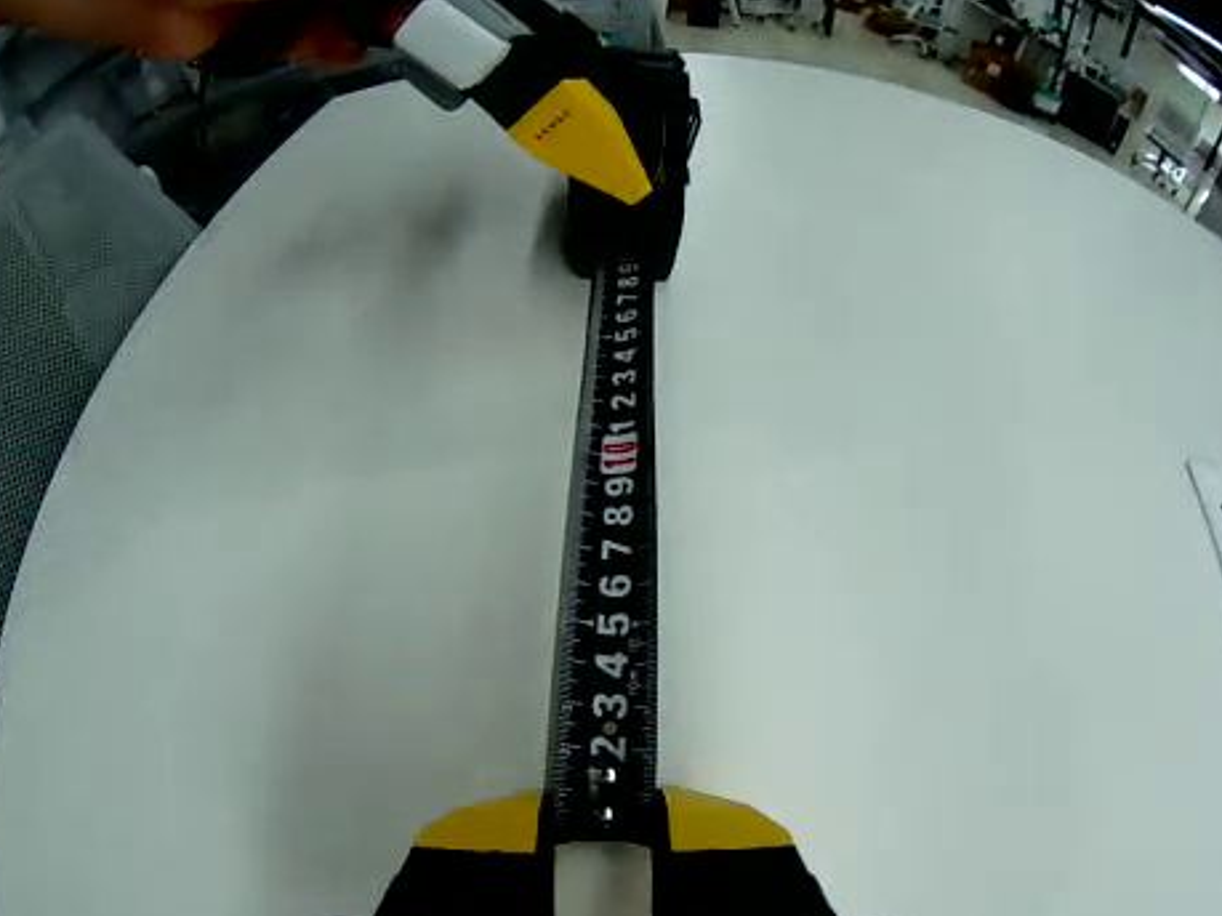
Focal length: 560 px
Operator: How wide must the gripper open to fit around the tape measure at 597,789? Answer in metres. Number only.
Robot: 0.021
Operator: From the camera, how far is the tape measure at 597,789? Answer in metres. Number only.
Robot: 0.111
